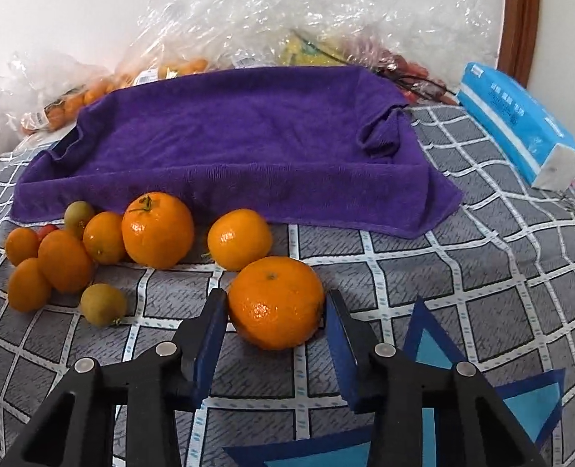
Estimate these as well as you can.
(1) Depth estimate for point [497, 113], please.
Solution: About 20.6 centimetres.
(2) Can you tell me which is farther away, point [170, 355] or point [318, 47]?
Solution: Point [318, 47].
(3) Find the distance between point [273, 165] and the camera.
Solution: About 15.0 centimetres.
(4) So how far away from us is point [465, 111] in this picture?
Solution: About 25.1 centimetres.
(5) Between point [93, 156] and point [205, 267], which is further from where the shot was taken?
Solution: Point [93, 156].
